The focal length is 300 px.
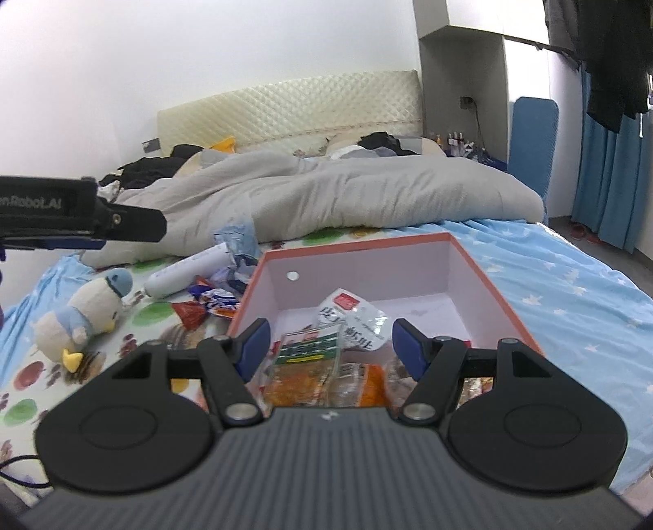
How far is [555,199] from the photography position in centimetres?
168.7

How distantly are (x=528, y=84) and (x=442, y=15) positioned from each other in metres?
0.651

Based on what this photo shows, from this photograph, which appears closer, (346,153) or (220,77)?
(346,153)

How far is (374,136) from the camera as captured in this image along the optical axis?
1.566 meters

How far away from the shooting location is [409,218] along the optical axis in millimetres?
750

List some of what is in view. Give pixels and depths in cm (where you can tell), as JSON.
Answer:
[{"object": "white packet", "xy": [352, 318]}, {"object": "green-labelled packet", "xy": [306, 350], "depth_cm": 35.8}]

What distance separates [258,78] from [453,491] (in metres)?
2.145

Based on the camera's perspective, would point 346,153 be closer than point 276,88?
Yes

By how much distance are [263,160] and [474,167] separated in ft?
2.231

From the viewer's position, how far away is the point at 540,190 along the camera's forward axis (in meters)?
1.315

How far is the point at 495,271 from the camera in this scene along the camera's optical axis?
536mm

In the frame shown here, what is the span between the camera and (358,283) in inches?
19.92

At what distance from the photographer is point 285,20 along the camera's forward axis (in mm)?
1566

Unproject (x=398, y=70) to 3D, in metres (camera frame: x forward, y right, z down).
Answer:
(1.731, 0.449, -1.220)

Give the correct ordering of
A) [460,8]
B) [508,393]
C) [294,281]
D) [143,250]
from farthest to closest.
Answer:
1. [460,8]
2. [143,250]
3. [294,281]
4. [508,393]

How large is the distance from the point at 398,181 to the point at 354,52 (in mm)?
1437

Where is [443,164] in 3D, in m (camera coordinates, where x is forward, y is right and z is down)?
(0.869, 0.349, -0.273)

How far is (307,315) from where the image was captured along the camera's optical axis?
0.509 meters
